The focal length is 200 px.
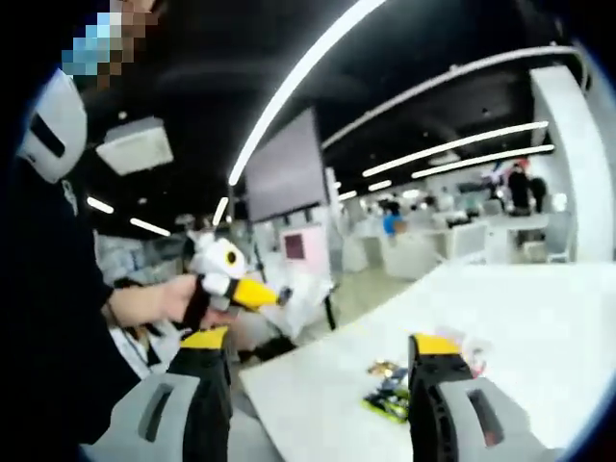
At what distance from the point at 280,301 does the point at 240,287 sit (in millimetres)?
50

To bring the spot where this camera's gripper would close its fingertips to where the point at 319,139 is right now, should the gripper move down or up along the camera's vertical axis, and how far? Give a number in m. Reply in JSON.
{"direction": "up", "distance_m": 0.386}

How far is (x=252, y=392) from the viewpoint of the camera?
15.51 inches

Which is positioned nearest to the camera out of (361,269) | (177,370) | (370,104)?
(177,370)

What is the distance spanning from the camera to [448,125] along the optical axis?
2981mm

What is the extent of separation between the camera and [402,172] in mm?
4832

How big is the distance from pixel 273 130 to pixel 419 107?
2396 millimetres

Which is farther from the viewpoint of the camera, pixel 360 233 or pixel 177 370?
pixel 360 233

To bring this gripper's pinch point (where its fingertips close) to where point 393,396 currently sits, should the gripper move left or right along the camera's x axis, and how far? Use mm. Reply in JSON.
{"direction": "right", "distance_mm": 137}

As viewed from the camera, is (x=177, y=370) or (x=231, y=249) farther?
(x=231, y=249)

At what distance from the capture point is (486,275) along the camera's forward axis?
71.7cm

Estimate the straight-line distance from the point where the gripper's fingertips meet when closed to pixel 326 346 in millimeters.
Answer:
524

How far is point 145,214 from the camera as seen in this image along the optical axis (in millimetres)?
3874

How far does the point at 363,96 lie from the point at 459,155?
3064 mm

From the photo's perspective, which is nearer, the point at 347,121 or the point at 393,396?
the point at 393,396

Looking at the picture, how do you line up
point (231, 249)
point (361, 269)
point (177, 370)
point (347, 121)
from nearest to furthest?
point (177, 370)
point (231, 249)
point (347, 121)
point (361, 269)

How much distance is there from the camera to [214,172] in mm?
3491

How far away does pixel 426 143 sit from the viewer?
12.578 feet

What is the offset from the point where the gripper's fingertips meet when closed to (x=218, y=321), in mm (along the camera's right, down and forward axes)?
(-154, 58, 119)

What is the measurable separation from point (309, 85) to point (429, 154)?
359.1 cm

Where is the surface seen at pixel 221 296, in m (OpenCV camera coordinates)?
(-0.117, 0.066, 0.217)

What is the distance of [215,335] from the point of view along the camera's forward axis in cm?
9.2

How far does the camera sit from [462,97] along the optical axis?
1.991 metres

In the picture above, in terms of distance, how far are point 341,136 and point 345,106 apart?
2.769ft

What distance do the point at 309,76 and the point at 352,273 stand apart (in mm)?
3373

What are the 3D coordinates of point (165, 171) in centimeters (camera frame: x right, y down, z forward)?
(-280.8, -126.1, 274.8)

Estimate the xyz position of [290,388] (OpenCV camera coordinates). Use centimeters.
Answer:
(-7.4, 36.0, 40.4)
